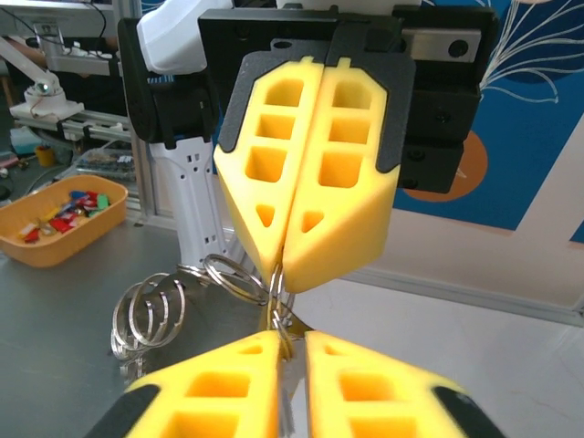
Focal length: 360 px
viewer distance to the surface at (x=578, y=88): 57.3 centimeters.
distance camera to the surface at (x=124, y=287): 64.5 centimeters.
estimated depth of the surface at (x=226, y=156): 9.7 centimeters.
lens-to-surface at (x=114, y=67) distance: 75.0 centimeters.
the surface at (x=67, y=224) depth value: 74.6 centimeters.
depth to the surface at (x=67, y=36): 74.9 centimeters.
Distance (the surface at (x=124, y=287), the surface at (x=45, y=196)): 30.2 centimeters.
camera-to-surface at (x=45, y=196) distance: 75.6 centimeters.
